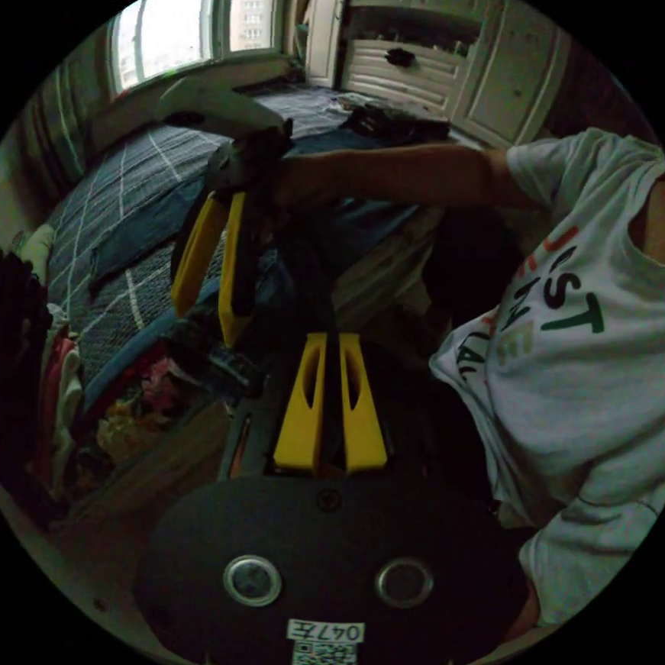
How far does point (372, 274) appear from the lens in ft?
1.74

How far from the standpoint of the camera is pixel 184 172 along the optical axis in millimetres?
582

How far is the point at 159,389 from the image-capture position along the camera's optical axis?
0.31 m

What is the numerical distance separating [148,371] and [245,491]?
0.41m

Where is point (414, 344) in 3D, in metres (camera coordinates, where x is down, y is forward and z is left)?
(0.063, 1.086, -0.432)

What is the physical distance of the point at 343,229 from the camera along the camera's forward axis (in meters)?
0.50

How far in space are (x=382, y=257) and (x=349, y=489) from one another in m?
0.55

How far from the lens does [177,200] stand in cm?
49.7

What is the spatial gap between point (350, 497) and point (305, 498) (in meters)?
0.01

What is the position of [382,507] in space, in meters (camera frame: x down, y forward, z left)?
(0.045, 0.044, -0.013)

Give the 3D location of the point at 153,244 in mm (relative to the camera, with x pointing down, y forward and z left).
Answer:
(-229, 416, 461)

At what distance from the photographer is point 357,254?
48.7 centimetres

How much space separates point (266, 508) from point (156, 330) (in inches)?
16.73

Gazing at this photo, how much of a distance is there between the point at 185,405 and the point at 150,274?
0.31 m

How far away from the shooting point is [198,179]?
550 millimetres

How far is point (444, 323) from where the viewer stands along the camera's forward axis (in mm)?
908

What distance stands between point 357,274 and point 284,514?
1.644 feet

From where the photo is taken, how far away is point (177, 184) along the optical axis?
21.28 inches
